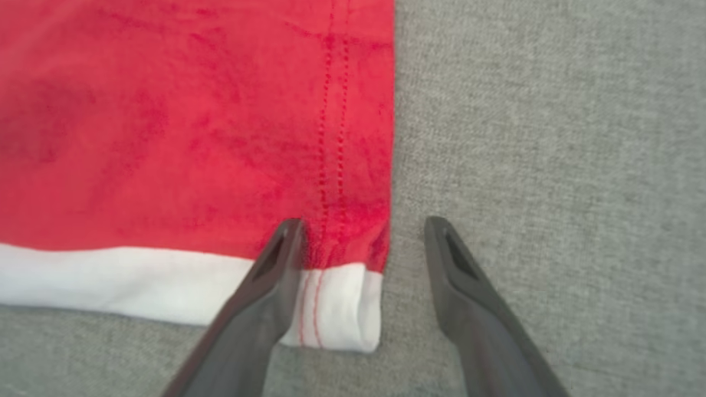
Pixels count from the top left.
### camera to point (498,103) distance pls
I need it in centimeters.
about 9.3 cm

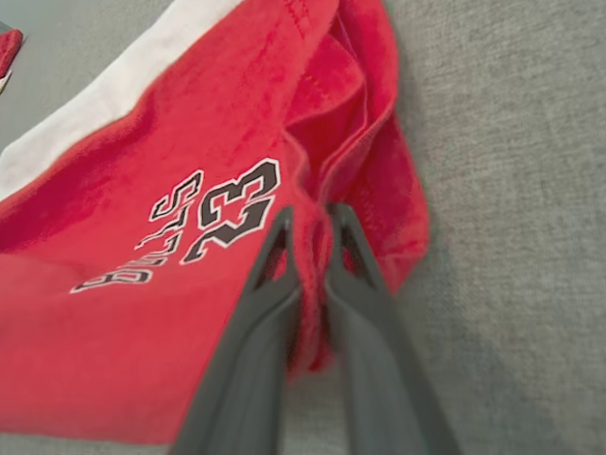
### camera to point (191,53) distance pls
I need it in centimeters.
about 15.9 cm

